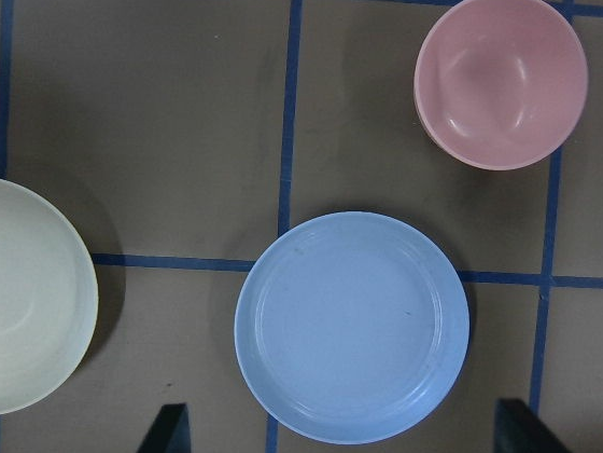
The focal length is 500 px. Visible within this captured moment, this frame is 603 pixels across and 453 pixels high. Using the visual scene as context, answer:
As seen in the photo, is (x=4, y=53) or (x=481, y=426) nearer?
(x=4, y=53)

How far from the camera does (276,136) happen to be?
0.439 meters

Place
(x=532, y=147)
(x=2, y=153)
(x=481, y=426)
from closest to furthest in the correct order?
(x=532, y=147)
(x=2, y=153)
(x=481, y=426)

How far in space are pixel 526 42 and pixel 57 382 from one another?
0.481m

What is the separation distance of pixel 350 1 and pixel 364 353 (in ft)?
1.010

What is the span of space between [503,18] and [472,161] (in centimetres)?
12.0

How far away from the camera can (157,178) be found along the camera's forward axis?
0.437 metres

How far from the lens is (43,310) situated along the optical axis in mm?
432

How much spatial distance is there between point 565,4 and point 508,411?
0.426m

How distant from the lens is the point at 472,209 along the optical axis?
1.470 feet

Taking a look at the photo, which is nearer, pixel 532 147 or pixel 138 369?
pixel 532 147

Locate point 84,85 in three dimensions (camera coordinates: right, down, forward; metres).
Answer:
(-0.186, -0.121, 0.431)

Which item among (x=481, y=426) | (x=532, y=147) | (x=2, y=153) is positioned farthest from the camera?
(x=481, y=426)

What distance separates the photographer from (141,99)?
43.3 centimetres

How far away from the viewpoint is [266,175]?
17.34 inches

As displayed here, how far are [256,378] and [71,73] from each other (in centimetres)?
30.6

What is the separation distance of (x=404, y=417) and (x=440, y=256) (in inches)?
5.81

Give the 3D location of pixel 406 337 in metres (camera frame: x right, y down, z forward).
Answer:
(0.094, 0.099, 0.448)

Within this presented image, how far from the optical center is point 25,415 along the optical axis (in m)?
0.445

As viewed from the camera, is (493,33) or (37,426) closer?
(493,33)

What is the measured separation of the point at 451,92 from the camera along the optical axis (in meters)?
0.432

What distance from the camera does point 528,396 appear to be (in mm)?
459

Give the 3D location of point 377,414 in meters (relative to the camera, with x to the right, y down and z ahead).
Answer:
(0.068, 0.168, 0.446)
